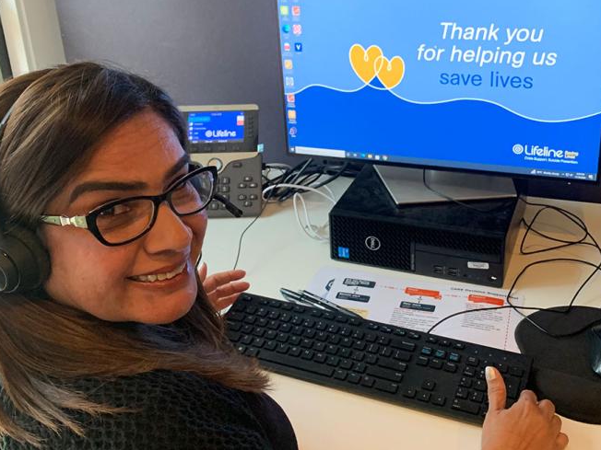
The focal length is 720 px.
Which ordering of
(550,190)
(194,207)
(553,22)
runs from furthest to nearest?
(550,190) → (553,22) → (194,207)

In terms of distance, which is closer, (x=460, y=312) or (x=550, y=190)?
(x=460, y=312)

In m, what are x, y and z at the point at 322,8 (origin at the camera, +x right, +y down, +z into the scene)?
(0.04, -0.38, 1.28)

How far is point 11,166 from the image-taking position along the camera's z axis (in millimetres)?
722

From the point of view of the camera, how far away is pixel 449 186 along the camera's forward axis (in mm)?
1351

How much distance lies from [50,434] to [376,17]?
870mm

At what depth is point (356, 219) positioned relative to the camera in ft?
4.26

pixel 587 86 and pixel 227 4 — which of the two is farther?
pixel 227 4

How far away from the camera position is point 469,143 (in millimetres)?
1273

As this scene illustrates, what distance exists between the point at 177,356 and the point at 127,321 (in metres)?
0.08

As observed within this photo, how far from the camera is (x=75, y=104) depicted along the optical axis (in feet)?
2.46

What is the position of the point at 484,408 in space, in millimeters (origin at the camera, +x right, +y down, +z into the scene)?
(246, 245, 958)

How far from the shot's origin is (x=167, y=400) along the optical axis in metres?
0.72

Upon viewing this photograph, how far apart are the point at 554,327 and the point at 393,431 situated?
336 mm

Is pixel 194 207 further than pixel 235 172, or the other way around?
pixel 235 172

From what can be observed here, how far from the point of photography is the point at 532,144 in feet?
4.03

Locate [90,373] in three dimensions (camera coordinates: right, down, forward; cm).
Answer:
(-21, 15, 73)

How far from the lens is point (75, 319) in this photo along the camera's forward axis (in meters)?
0.78

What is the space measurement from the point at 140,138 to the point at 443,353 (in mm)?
536

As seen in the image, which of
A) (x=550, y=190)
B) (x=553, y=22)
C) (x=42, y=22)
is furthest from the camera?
(x=42, y=22)

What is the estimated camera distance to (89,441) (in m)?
0.68

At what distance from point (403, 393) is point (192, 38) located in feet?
3.30

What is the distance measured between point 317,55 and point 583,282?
0.61 m
